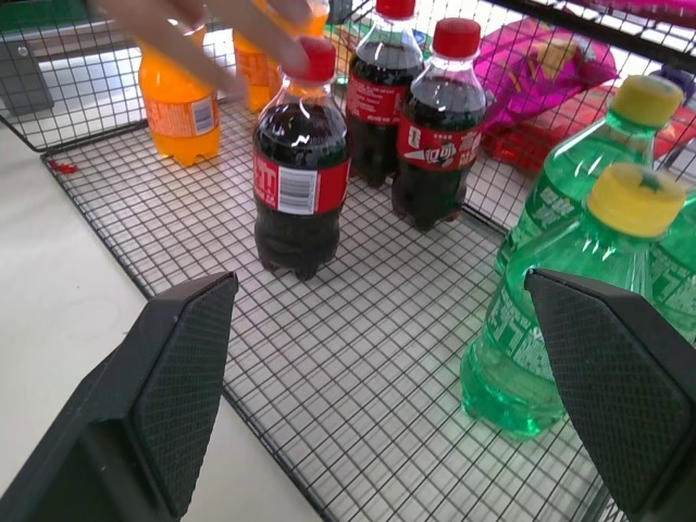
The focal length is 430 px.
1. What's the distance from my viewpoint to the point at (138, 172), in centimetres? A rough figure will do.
I'd say 39 cm.
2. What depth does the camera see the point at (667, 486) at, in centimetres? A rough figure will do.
Around 6 cm.
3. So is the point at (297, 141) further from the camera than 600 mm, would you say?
No.
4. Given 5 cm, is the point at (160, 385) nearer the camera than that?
No.
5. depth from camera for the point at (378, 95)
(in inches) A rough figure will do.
Around 13 in.
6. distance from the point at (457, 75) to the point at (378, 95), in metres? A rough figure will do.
About 0.07 m, straight-line.
